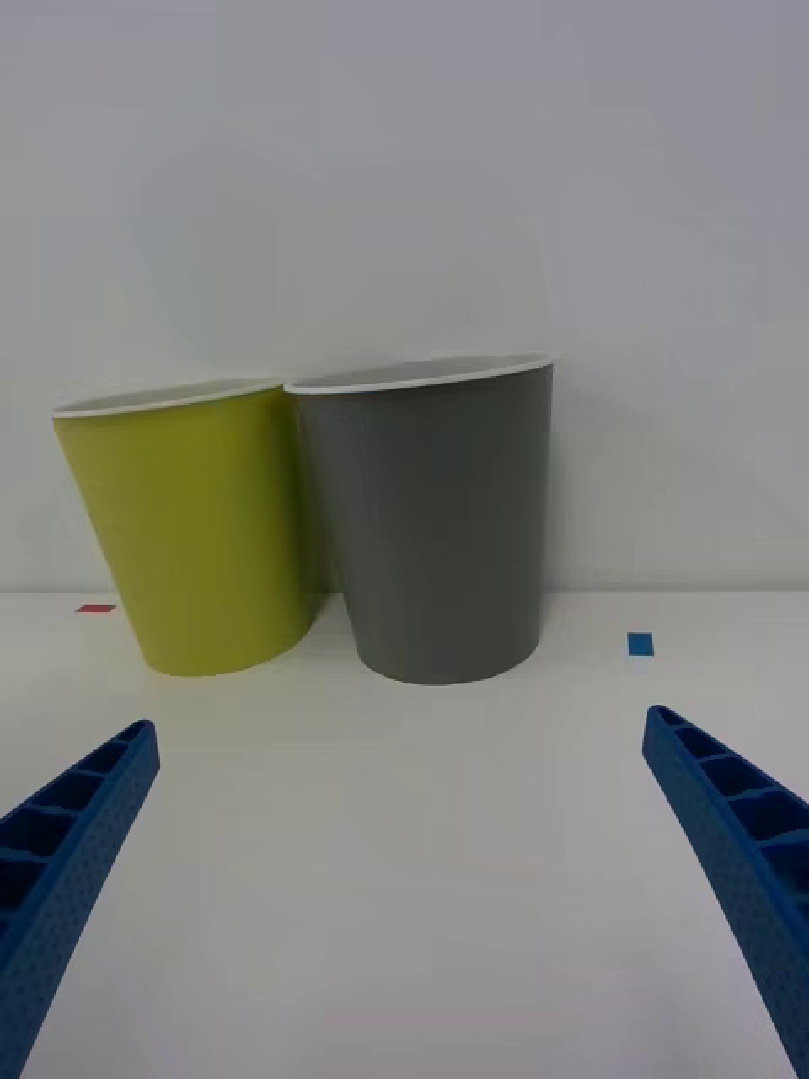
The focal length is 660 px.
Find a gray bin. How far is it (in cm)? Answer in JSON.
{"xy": [433, 508], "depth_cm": 44.6}
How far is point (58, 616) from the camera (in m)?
0.72
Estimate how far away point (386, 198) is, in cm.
54.5
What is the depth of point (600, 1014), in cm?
26.1
